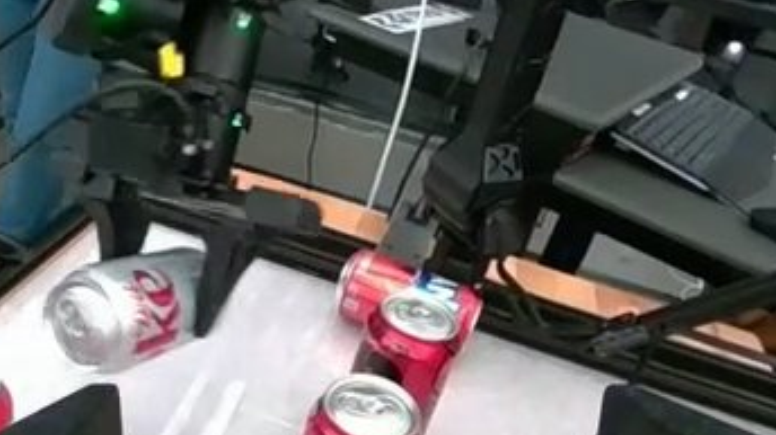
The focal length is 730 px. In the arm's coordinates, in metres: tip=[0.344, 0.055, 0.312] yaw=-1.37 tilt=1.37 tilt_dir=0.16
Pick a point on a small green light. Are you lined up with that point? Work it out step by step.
Small green light: at (104, 7)
Spot straight below the gripper: below the image
Offset right in the image: about -0.106 m
Offset up in the image: about 0.317 m
Image right, in the arm's axes = (cos(yaw), sin(yaw)) = (cos(-1.37), sin(-1.37)) = (0.199, -0.980)
Image up, in the arm's axes = (-sin(yaw), cos(yaw)) = (0.980, 0.199)
Move = offset right * image right + offset up * image up = -0.106 * (0.199, -0.980) + 0.317 * (0.980, 0.199) = (0.290, 0.167) m
New position = tip + move = (0.344, 0.055) + (0.290, 0.167) = (0.634, 0.222) m
Length of the move = sqrt(0.290^2 + 0.167^2) = 0.335 m
Lined up (within 0.02 m)? 0.335 >= 0.02, so no
